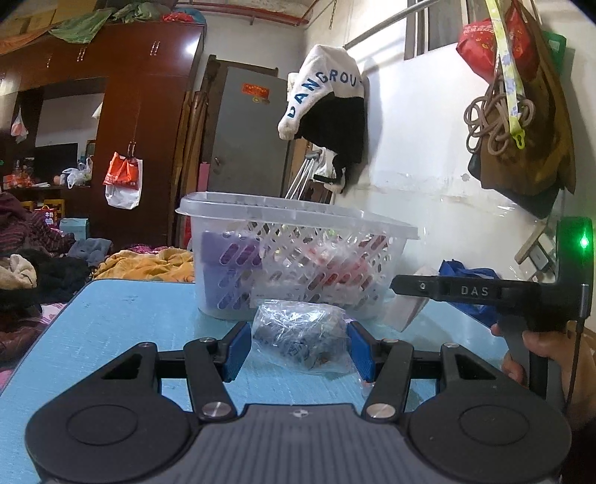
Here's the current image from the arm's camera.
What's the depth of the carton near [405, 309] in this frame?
9.0 in

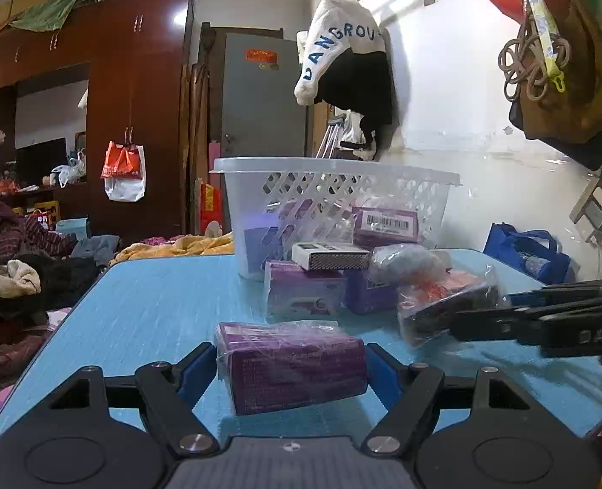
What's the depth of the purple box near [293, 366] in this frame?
4.7 in

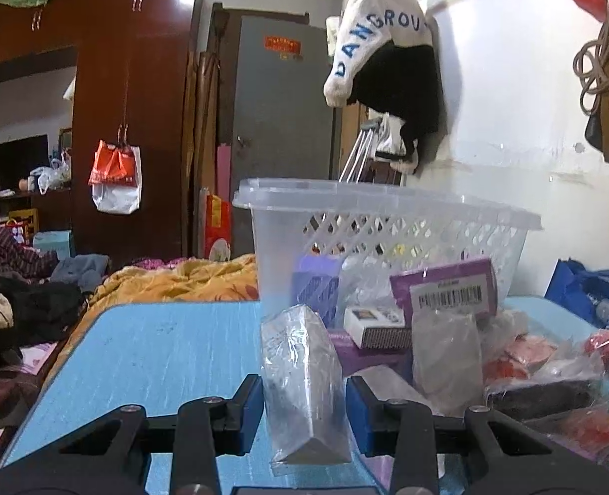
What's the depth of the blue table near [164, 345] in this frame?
11.6 in

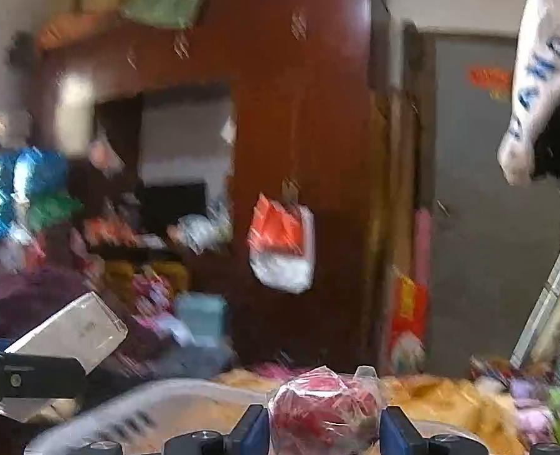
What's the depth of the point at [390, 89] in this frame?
106.9 in

